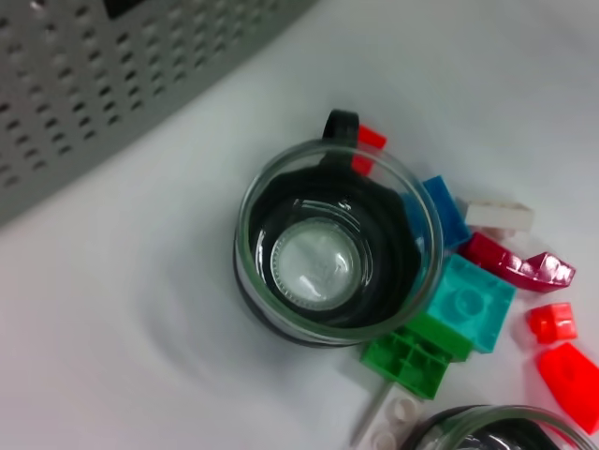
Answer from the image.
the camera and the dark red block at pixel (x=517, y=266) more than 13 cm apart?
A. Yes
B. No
A

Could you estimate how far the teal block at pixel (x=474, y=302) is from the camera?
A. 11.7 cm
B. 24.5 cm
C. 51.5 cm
B

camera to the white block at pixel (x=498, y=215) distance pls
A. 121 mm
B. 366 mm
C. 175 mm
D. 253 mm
D

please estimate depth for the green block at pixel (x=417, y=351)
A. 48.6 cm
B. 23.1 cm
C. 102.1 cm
B

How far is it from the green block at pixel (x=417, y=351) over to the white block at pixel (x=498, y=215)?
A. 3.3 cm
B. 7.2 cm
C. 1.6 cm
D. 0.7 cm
B

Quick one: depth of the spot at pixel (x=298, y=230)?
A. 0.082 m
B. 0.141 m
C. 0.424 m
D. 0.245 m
D

